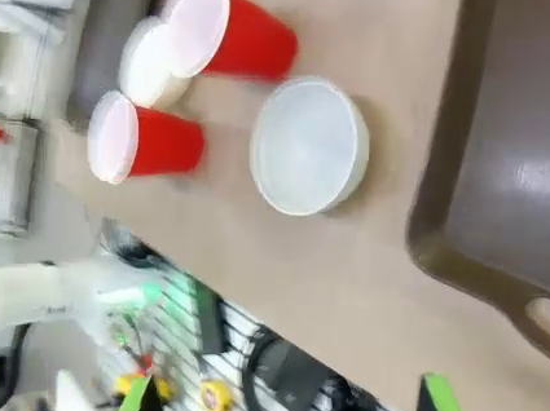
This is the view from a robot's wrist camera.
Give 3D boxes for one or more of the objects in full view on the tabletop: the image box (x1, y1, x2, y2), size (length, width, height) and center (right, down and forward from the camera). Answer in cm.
white bowl: [251, 78, 370, 216], [11.1, 10.8, 4.2], [3.4, -4.8, 40.7] cm

